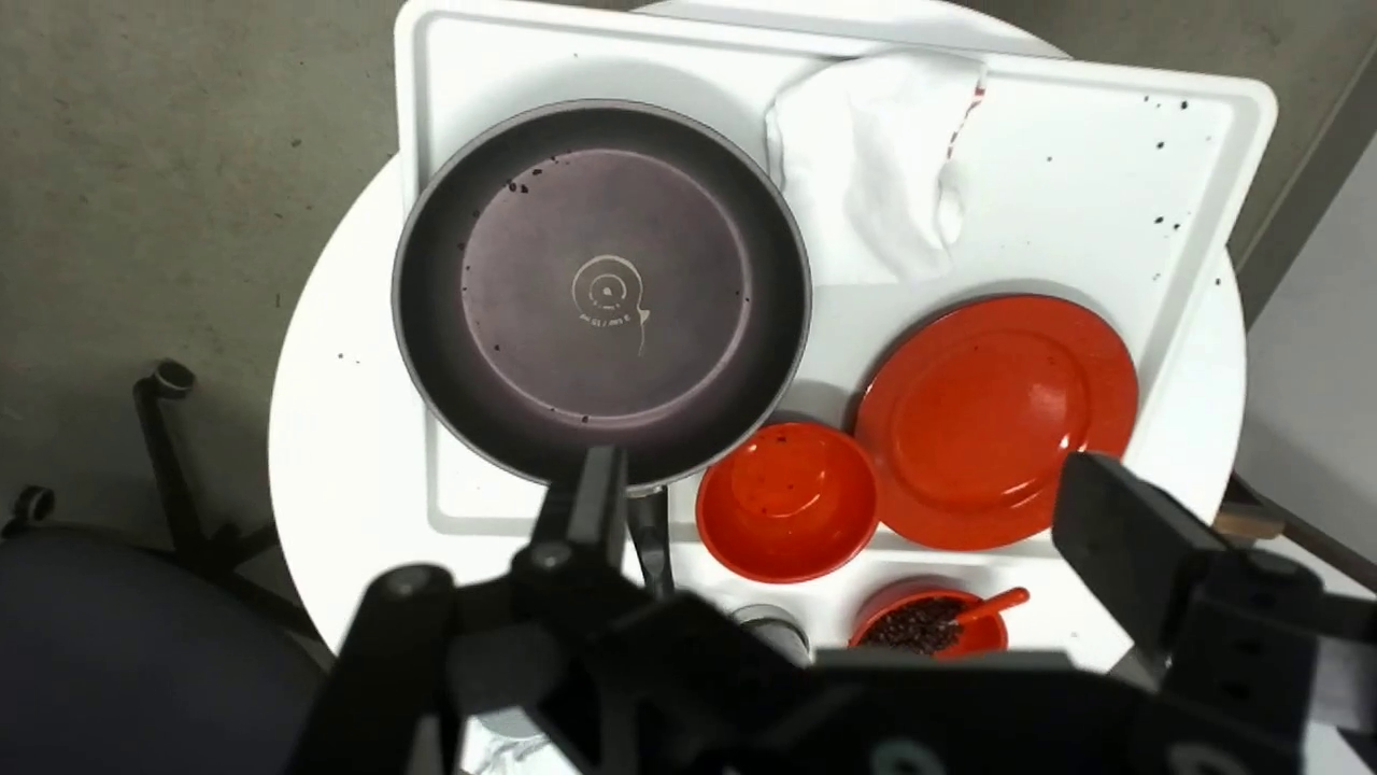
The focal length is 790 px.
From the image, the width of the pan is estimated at 30.8 centimetres.
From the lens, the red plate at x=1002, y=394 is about 70.5 centimetres away.
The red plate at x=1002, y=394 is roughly 23.2 centimetres across.
